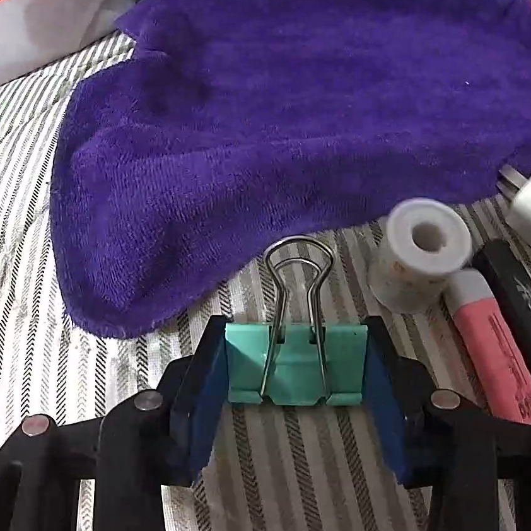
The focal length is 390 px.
Which appears later when sweeping across the photo from left to right, the teal binder clip or the tape roll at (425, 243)? Answer: The tape roll.
If a vertical crop line were drawn between the tape roll and the teal binder clip, which side, right or left, should you keep to retain the teal binder clip? Answer: Left.
Sorting the teal binder clip and the tape roll by pixel row counted from the top, smallest first, which ends up first in the list: the teal binder clip or the tape roll? Answer: The tape roll.
